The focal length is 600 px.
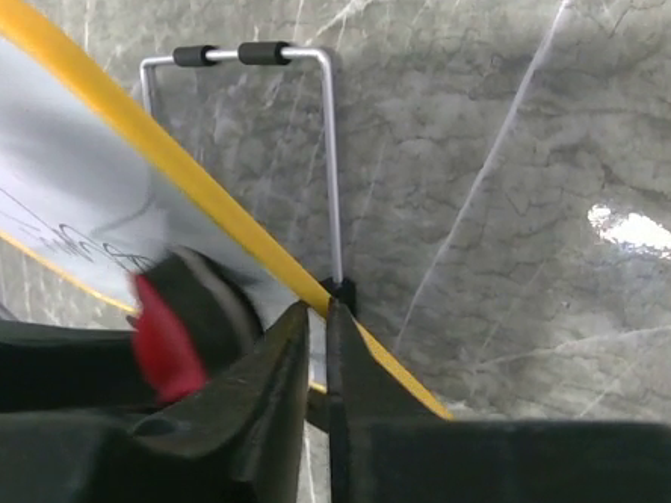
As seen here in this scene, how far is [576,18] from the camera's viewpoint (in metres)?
0.170

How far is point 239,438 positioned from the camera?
0.073 m

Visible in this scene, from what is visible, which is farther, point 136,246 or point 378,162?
point 378,162

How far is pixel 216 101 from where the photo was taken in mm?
304

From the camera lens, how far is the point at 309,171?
270 millimetres

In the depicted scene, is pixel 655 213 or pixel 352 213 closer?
pixel 655 213

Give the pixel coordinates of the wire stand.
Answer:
[330,154]

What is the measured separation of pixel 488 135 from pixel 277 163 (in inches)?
4.53

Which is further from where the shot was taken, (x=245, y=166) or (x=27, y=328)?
(x=245, y=166)

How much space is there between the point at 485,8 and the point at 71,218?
0.149m

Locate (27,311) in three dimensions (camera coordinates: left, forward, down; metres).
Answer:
(0.348, 0.671, 0.068)

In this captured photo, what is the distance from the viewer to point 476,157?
207 mm

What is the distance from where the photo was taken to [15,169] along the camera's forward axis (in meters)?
0.170

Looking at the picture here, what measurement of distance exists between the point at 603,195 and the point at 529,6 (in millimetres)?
62

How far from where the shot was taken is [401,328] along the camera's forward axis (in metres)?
0.257

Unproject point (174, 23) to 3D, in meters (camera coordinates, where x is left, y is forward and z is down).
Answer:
(0.085, 0.311, -0.120)

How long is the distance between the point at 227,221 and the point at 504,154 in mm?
110

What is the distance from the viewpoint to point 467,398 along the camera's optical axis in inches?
9.51
